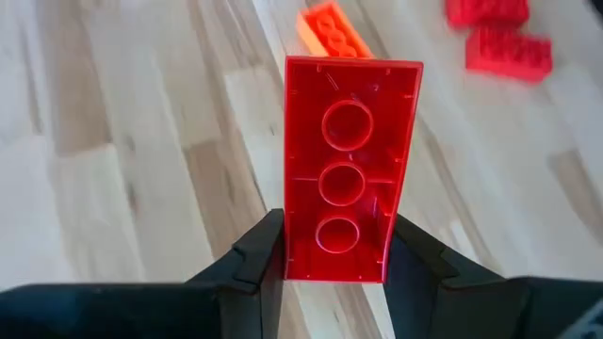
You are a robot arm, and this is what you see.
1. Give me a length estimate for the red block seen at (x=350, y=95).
roughly 6.4 cm
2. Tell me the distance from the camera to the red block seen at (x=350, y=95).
roughly 7.7 cm
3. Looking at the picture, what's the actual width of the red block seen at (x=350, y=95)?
roughly 3.2 cm
